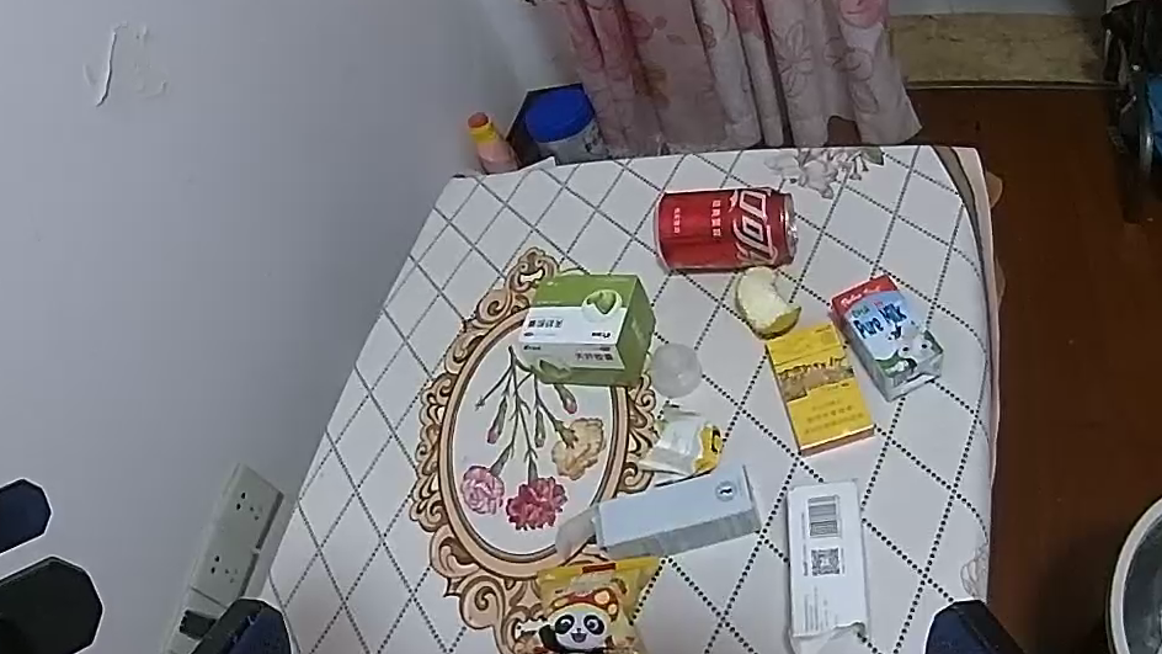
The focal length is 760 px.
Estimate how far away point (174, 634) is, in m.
0.793
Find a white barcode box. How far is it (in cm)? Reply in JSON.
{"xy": [822, 516], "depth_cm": 45.2}
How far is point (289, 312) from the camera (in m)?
0.979
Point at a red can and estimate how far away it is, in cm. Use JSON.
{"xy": [699, 227], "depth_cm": 59.6}
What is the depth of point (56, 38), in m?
0.598
